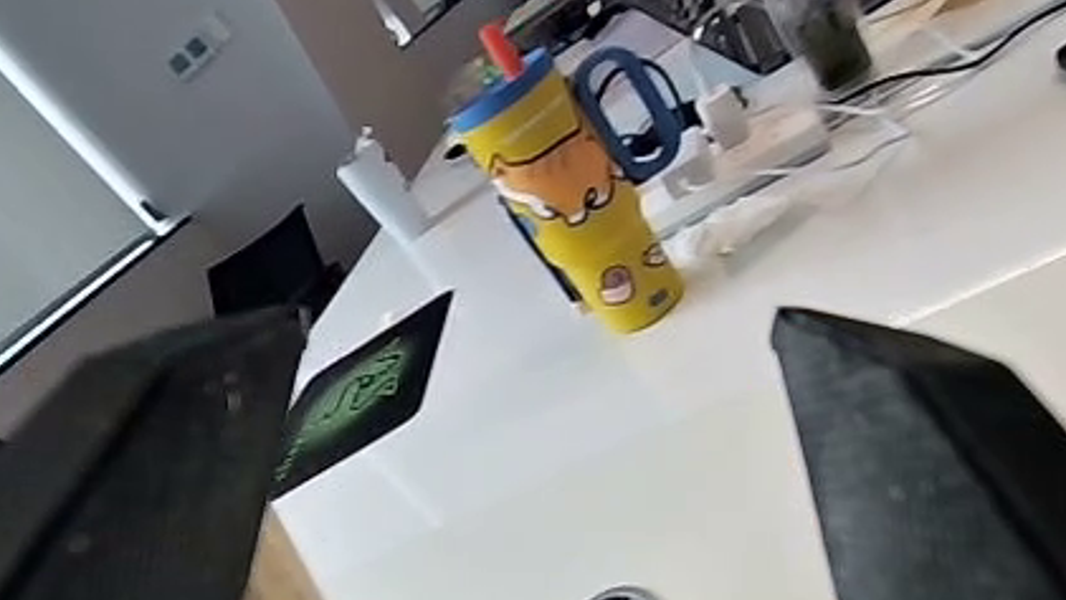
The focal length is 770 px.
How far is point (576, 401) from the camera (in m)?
0.56
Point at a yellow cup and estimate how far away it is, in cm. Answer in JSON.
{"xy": [540, 143], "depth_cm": 52.0}
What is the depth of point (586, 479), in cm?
47.4
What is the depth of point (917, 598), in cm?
7.1
